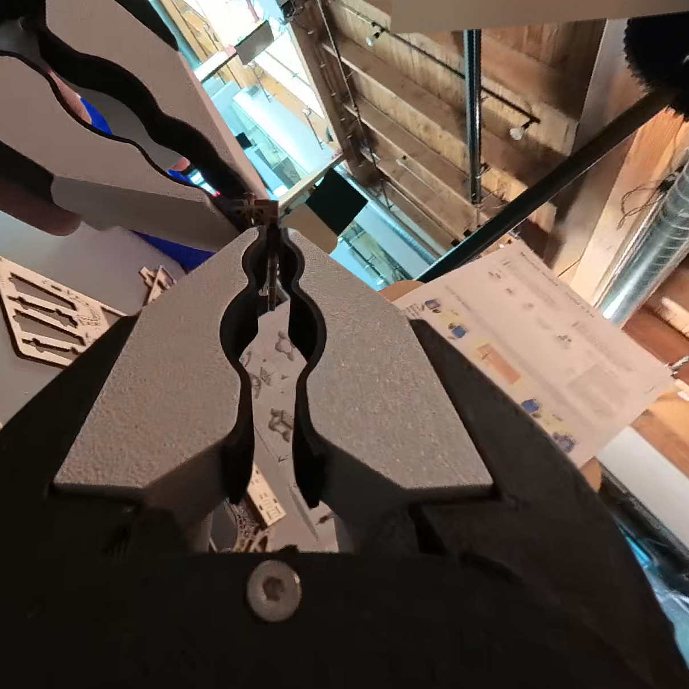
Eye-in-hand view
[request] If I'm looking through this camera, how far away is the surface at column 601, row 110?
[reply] Its depth is about 217.3 centimeters.
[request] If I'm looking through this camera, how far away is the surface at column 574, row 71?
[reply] Its depth is about 346.7 centimeters.
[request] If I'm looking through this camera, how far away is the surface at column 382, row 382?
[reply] Its depth is about 8.4 centimeters.
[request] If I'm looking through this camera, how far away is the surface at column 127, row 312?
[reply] Its depth is about 41.8 centimeters.
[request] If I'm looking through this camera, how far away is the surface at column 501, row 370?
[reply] Its depth is about 65.2 centimeters.
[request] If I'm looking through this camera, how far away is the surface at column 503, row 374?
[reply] Its depth is about 65.0 centimeters.
